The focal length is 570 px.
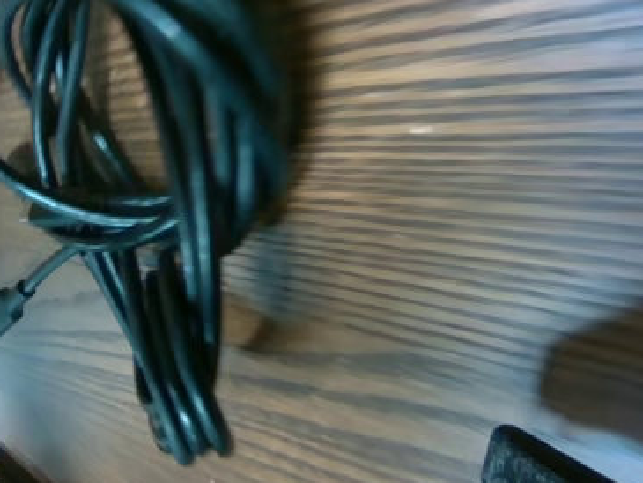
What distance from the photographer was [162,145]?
4.47 inches

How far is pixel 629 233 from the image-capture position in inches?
3.61

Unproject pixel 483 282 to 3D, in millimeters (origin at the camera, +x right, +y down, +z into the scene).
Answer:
(29, 7, 109)

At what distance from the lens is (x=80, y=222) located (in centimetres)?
14.7

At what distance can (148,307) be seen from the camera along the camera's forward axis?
125mm

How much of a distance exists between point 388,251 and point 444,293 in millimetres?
14

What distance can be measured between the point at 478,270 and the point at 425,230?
0.012 metres

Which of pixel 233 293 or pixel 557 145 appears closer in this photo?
pixel 557 145

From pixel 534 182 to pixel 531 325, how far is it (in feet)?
0.086

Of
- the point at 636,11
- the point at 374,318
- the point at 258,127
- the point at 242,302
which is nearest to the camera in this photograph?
the point at 636,11

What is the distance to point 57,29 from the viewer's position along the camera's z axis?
13.9 centimetres

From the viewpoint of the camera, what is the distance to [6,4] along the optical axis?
0.132 m

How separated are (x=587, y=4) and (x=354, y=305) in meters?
0.072

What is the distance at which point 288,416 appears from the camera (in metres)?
0.163

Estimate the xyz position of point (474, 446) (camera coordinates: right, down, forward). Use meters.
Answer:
(0.031, 0.043, 0.125)

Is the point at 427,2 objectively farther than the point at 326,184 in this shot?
No

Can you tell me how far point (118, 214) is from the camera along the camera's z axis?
14.2 cm

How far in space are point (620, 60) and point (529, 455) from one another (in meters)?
0.056

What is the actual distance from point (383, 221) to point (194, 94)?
0.045 metres

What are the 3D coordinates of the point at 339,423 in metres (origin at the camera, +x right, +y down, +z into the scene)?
(0.004, 0.047, 0.150)

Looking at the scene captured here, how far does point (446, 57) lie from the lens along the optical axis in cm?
9.7

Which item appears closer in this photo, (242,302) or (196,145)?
(196,145)

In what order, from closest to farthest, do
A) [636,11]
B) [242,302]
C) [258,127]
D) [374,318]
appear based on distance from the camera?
1. [636,11]
2. [258,127]
3. [374,318]
4. [242,302]
